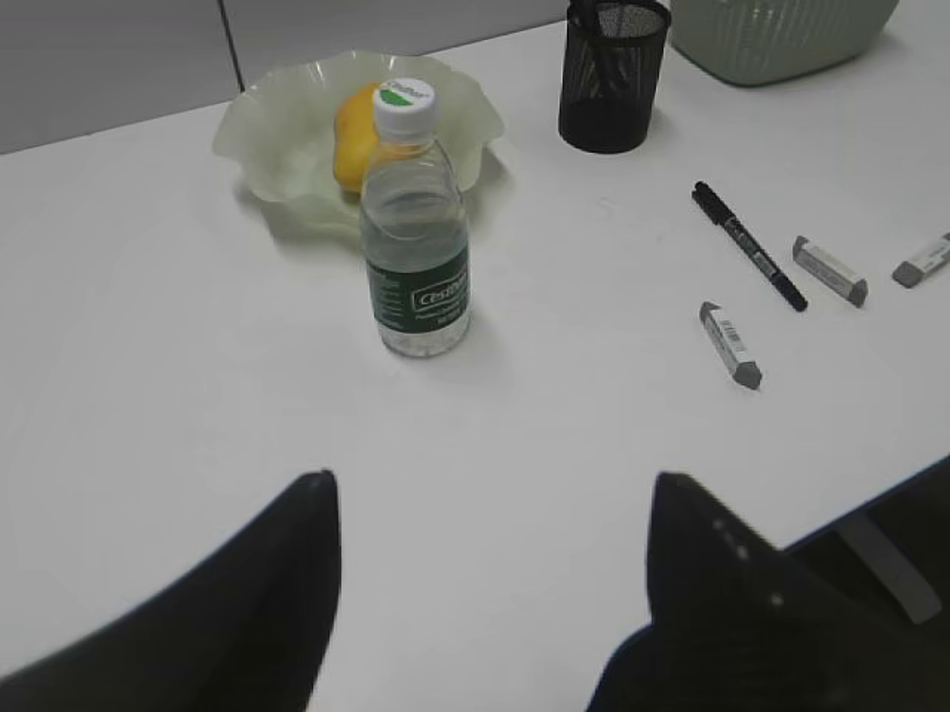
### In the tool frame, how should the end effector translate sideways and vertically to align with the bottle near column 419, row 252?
left by 0.035 metres, down by 0.028 metres

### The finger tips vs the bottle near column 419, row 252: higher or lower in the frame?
lower

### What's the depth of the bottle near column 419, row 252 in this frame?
0.400 metres

